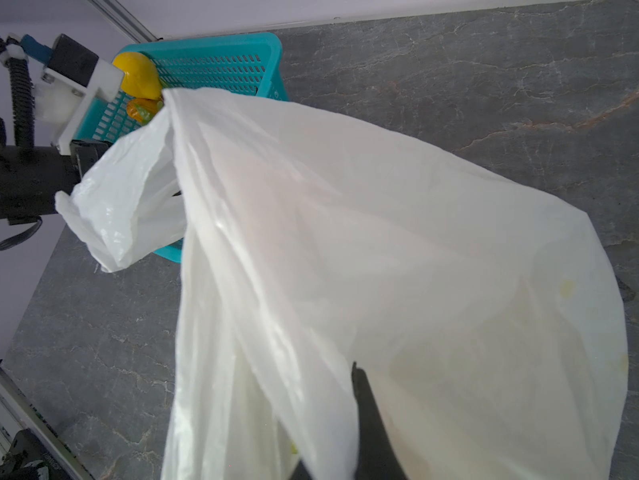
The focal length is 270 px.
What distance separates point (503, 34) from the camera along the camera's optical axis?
11.77 inches

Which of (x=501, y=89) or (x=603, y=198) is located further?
(x=501, y=89)

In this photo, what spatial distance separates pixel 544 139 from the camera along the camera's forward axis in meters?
0.26

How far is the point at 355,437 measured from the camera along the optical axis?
2.59 inches

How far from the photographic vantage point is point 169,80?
1.551 ft

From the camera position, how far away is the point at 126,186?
0.18 m

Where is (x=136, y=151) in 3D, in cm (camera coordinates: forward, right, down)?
(17.9, -11.3, -5.2)

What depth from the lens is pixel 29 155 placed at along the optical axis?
24.7cm

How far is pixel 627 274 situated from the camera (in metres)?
0.21

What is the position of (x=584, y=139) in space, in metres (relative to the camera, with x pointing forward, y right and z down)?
(0.239, 0.266, -0.094)

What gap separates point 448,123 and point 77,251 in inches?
27.49

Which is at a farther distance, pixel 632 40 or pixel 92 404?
pixel 92 404

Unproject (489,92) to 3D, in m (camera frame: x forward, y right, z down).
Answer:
(0.291, 0.199, -0.162)

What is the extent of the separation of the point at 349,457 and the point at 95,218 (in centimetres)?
21.5

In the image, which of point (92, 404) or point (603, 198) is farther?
point (92, 404)

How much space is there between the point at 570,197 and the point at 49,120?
48.5 centimetres

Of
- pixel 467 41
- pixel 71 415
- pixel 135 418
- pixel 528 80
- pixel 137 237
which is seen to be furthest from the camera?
pixel 71 415

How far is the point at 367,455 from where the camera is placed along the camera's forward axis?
0.06 metres

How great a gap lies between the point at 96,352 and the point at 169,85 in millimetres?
429

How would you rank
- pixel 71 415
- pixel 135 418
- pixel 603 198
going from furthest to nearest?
1. pixel 71 415
2. pixel 135 418
3. pixel 603 198

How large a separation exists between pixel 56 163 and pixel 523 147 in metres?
0.44

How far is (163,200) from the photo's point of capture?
0.628 ft

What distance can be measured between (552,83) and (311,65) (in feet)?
1.07
